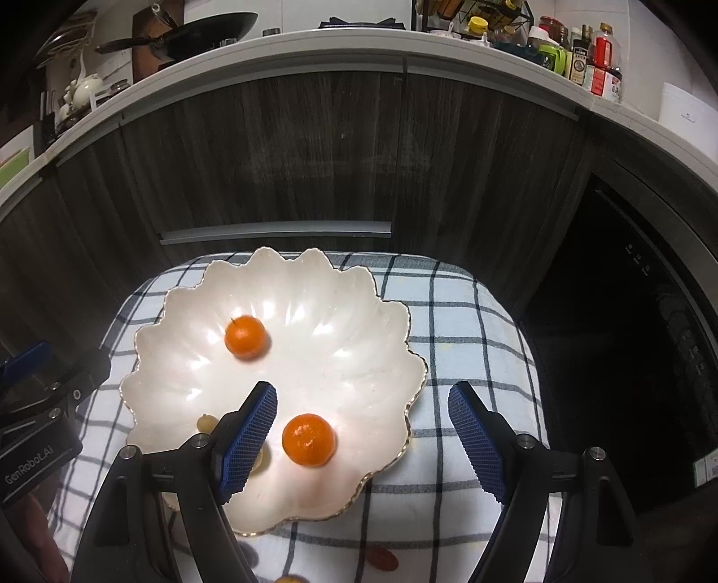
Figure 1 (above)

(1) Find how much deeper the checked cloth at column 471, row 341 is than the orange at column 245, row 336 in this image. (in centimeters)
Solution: 4.3 cm
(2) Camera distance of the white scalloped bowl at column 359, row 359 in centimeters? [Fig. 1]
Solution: 27.7 cm
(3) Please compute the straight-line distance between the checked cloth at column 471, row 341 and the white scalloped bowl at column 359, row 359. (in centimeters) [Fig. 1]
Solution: 13.2 cm
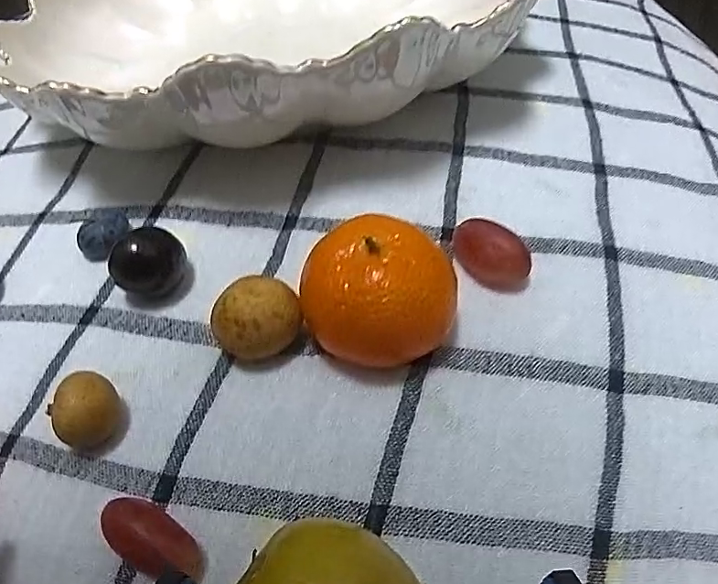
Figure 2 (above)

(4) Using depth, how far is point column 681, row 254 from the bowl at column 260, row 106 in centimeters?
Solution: 16.4 cm
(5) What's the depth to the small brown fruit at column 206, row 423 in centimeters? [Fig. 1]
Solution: 21.0 cm
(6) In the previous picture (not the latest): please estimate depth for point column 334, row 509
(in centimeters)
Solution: 14.0 cm
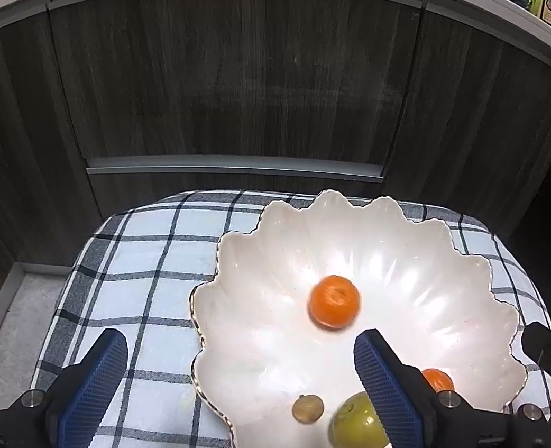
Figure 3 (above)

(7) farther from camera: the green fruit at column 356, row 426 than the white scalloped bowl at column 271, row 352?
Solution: no
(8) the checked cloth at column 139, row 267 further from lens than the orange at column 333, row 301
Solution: yes
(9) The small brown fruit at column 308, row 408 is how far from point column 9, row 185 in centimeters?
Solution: 76.6 cm
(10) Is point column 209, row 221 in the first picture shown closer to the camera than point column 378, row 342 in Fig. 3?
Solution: no
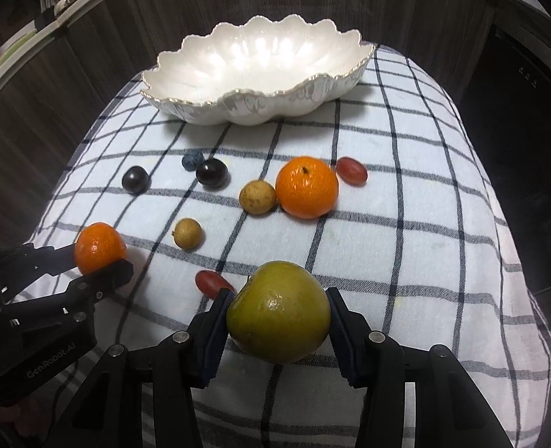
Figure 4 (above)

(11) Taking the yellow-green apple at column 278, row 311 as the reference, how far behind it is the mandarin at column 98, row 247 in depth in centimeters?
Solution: 3.9 cm
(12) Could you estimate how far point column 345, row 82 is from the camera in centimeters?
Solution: 18.1 cm
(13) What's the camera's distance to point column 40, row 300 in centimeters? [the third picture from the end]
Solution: 19.9 cm
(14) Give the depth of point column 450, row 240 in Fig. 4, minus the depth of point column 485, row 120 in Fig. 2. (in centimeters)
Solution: -10.4 cm
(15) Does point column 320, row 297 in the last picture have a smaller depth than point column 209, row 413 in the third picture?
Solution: yes
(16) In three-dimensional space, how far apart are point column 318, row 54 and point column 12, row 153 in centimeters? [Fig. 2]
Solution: 17.3 cm
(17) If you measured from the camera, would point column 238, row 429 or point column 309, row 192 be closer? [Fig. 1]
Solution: point column 238, row 429
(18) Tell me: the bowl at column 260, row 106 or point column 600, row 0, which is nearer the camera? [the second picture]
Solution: the bowl at column 260, row 106
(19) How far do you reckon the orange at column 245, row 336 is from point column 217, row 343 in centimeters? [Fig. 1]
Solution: 5.8 cm
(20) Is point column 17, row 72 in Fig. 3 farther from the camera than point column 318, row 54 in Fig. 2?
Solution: yes
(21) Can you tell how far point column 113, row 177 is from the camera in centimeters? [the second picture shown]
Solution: 24.3 cm
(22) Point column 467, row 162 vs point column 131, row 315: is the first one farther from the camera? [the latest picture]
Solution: yes
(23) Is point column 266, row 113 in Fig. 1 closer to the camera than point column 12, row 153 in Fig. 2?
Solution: no
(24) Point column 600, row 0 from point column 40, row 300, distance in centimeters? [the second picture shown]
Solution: 40.1 cm
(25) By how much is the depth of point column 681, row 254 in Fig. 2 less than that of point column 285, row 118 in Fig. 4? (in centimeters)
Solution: 3.8 cm
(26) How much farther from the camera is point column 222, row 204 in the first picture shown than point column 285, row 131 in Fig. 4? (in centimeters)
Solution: 28.6 cm
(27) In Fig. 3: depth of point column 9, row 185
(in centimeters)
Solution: 56.5 cm
